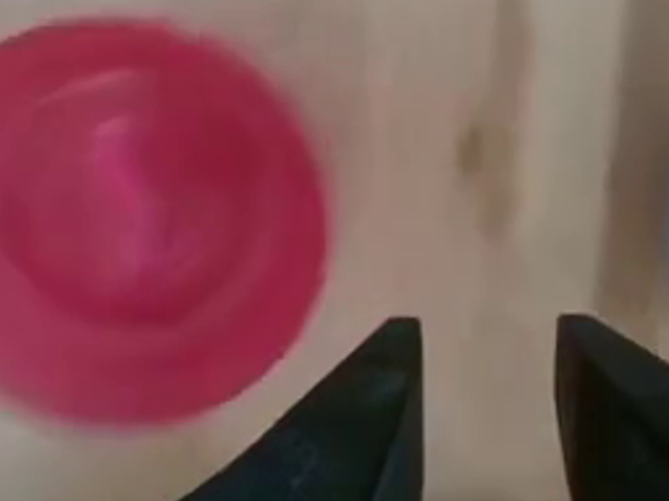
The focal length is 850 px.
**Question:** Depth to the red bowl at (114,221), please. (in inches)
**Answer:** roughly 11.3 inches

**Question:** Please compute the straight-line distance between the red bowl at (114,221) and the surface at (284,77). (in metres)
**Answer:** roughly 0.074 metres

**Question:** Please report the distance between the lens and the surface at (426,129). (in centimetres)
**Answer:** roughly 29.7 centimetres

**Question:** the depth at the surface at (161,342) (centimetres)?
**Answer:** roughly 29.5 centimetres

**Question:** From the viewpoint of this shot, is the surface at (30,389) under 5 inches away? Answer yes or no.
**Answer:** no

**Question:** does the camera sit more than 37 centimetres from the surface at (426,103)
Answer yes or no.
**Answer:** no

